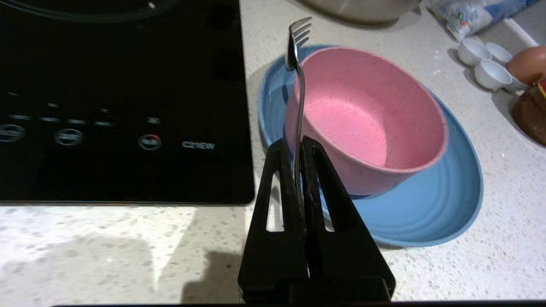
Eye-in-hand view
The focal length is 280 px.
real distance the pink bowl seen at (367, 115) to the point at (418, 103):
4 cm
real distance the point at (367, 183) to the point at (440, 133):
8 cm
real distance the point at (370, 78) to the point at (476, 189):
13 cm
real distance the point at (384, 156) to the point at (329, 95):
7 cm
